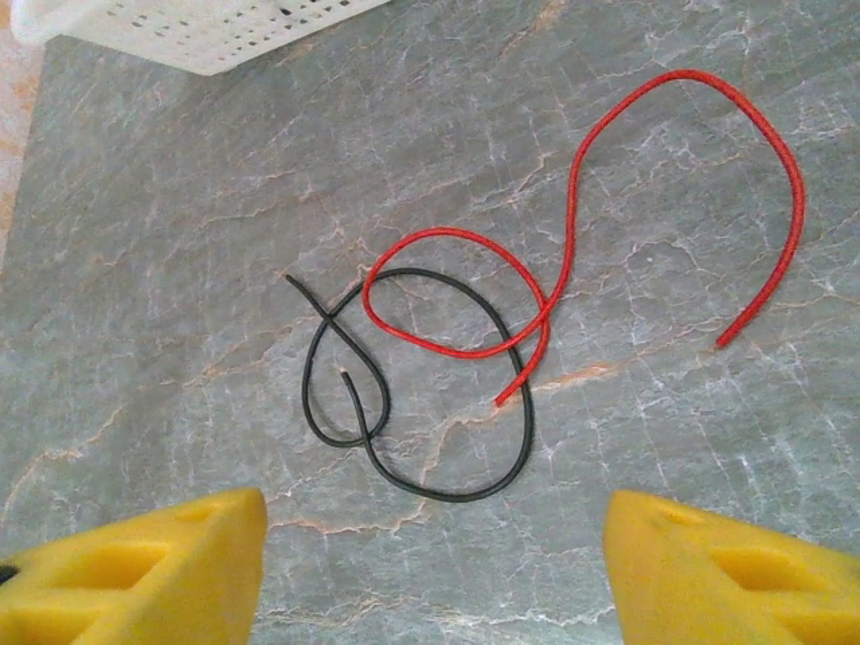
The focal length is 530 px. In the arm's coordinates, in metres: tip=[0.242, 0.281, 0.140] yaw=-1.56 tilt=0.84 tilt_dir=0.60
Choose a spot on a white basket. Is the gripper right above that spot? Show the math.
White basket: at (202, 36)
Where the gripper would land: (612, 472)
Gap right in the image ≈ -0.204 m
Gap up in the image ≈ 0.241 m
Image right, in the arm's axes = (cos(yaw), sin(yaw)) = (cos(-1.56), sin(-1.56)) = (0.011, -1.000)
Image up, in the arm's axes = (-sin(yaw), cos(yaw)) = (1.000, 0.011)
Move = gap right * image right + gap up * image up = -0.204 * (0.011, -1.000) + 0.241 * (1.000, 0.011) = (0.239, 0.207) m
Target = tip + move = (0.242, 0.281) + (0.239, 0.207) = (0.481, 0.488) m
Length of the move = sqrt(0.239^2 + 0.207^2) = 0.316 m
Lined up (within 0.02 m)? 0.316 >= 0.02, so no
